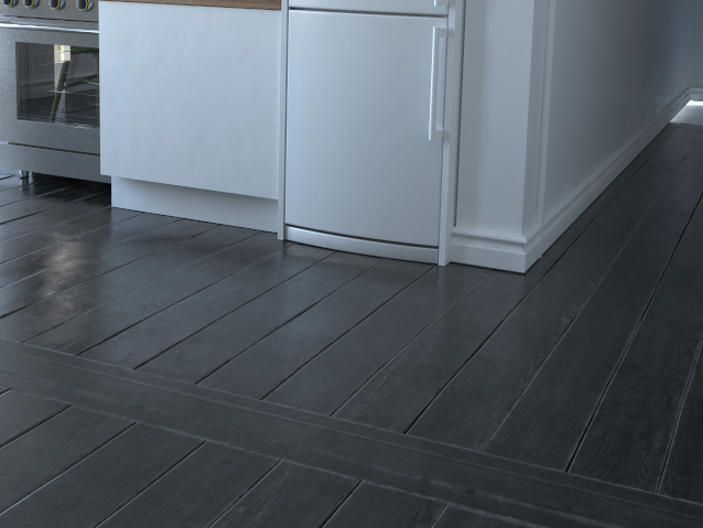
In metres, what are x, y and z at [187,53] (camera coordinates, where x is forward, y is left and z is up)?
(3.43, 0.59, 0.75)

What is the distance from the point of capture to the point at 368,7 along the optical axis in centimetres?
306

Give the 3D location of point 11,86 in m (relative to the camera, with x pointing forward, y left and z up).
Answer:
(4.06, 1.43, 0.74)

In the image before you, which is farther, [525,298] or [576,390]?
[525,298]

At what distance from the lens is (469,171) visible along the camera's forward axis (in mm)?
3161

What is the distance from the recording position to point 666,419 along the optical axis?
7.22 feet

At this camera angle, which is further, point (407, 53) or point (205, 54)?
point (205, 54)

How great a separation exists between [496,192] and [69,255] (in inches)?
55.4

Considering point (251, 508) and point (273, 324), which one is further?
point (273, 324)

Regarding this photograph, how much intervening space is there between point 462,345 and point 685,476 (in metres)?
0.74

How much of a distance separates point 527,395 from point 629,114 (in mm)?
2948

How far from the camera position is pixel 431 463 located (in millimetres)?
1990

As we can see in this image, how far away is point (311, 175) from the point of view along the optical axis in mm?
3322

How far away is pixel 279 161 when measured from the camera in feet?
11.1

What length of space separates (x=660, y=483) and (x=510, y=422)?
347 mm

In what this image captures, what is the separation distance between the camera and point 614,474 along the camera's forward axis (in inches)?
77.7

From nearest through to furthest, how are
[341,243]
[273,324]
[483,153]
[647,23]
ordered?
[273,324] < [483,153] < [341,243] < [647,23]

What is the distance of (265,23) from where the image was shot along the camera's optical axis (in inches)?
129

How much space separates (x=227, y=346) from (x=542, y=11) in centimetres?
146

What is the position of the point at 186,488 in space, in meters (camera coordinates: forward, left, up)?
(1.90, 0.30, -0.41)

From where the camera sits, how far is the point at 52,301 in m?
2.82

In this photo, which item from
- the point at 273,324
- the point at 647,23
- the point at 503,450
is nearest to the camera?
the point at 503,450

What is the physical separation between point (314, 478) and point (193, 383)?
1.68 ft
